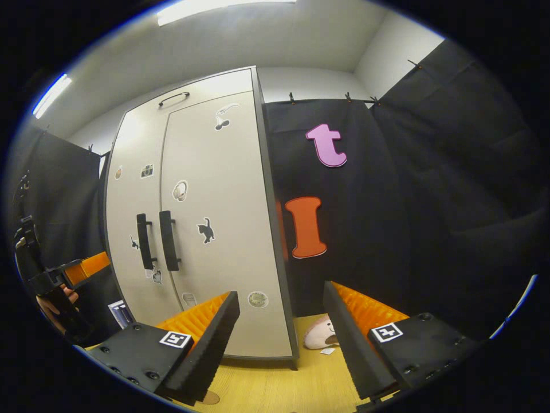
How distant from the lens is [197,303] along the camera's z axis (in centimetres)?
34.1

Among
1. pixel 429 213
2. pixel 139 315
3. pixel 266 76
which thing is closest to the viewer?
pixel 139 315

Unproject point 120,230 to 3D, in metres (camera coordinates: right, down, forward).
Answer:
(-0.435, 0.072, 0.375)

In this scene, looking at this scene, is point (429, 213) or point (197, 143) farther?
point (429, 213)

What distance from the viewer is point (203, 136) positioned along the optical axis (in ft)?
1.262

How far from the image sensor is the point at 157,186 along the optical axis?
1.236 feet

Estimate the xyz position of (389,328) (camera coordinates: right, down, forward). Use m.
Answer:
(0.059, 0.070, 0.059)

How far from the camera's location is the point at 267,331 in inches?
12.99

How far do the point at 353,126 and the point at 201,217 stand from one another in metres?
0.971

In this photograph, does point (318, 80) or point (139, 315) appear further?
point (318, 80)

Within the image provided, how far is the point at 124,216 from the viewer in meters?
0.380

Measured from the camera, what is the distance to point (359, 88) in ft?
4.707

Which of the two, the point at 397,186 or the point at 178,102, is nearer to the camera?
the point at 178,102

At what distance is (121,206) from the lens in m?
0.384

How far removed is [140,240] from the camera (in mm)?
325

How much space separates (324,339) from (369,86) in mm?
2357

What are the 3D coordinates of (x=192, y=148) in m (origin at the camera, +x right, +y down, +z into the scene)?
(-0.193, -0.155, 0.382)

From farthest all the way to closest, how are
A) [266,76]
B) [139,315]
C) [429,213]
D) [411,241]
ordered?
[266,76] > [411,241] > [429,213] > [139,315]

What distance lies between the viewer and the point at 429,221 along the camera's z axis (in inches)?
26.03

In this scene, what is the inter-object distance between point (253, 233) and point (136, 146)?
46.6 cm

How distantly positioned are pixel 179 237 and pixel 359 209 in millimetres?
781

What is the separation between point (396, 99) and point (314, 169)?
770mm

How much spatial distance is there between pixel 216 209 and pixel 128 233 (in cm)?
29.1
